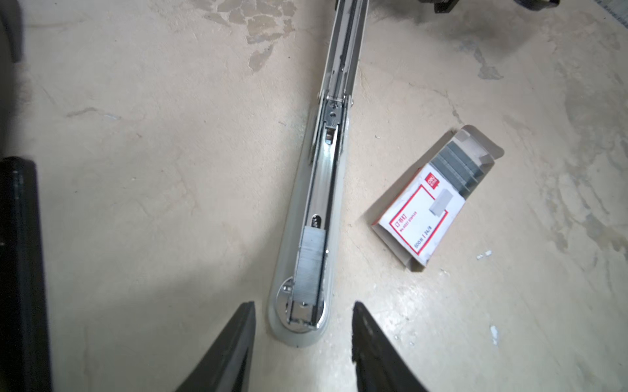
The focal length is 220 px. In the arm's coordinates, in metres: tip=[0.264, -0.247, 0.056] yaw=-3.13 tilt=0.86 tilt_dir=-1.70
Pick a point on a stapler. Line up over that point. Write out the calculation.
Stapler: at (326, 190)
Where the gripper would land: (290, 308)
Offset right in the picture ≈ 0.024 m
Offset up in the picture ≈ 0.067 m
Picture right, in the arm's axes = (cos(yaw), sin(yaw)) = (cos(-3.13), sin(-3.13)) = (-1.000, -0.012)
Picture up, in the arm's axes = (-sin(yaw), cos(yaw)) = (0.012, -1.000)
Move = offset right * picture right + offset up * picture up = 0.024 * (-1.000, -0.012) + 0.067 * (0.012, -1.000) = (-0.023, -0.067) m
Goal = tip + move = (0.264, -0.247) + (-0.023, -0.067) = (0.241, -0.314) m
Length of the move = sqrt((-0.023)^2 + (-0.067)^2) = 0.071 m
Already lined up (within 0.02 m)? 0.071 >= 0.02, so no
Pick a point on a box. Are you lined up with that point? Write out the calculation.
Box: at (422, 216)
Where the gripper would land: (290, 308)
Offset right in the picture ≈ 0.092 m
Offset up in the picture ≈ 0.052 m
Picture right, in the arm's axes = (cos(yaw), sin(yaw)) = (cos(-3.13), sin(-3.13)) = (-1.000, -0.012)
Picture up, in the arm's axes = (-sin(yaw), cos(yaw)) = (0.012, -1.000)
Move = offset right * picture right + offset up * picture up = 0.092 * (-1.000, -0.012) + 0.052 * (0.012, -1.000) = (-0.091, -0.053) m
Goal = tip + move = (0.264, -0.247) + (-0.091, -0.053) = (0.173, -0.300) m
Length of the move = sqrt((-0.091)^2 + (-0.053)^2) = 0.105 m
Lined up (within 0.02 m)? 0.105 >= 0.02, so no
